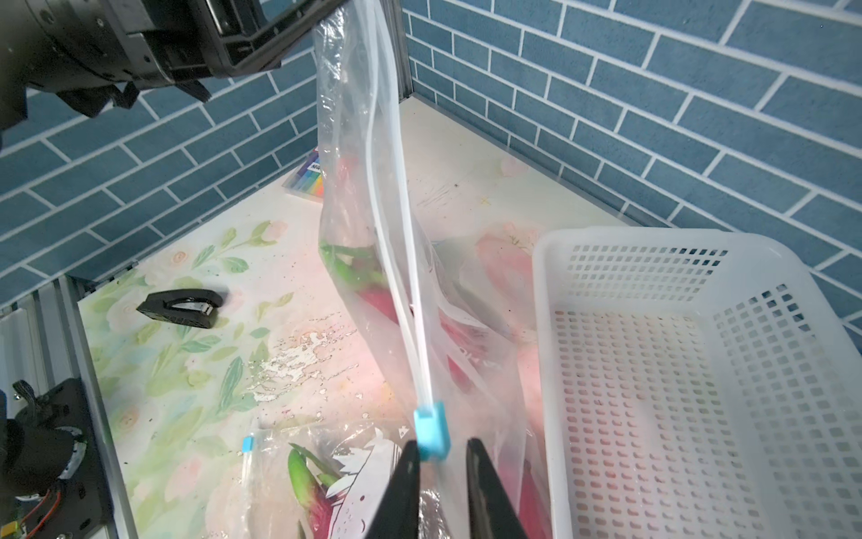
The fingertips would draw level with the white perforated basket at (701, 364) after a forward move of 22 centimeters.
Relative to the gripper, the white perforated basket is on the right.
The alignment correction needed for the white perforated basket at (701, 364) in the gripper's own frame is 32 centimeters right and 16 centimeters down.
